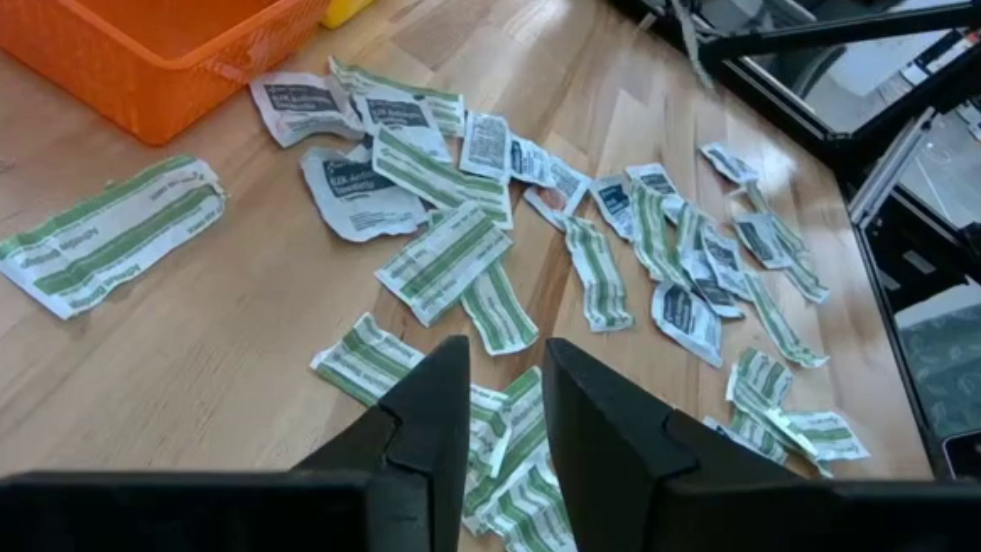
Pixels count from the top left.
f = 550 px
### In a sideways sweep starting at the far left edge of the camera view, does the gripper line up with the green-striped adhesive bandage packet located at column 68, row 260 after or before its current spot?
before

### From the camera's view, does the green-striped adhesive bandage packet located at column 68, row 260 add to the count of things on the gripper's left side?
yes

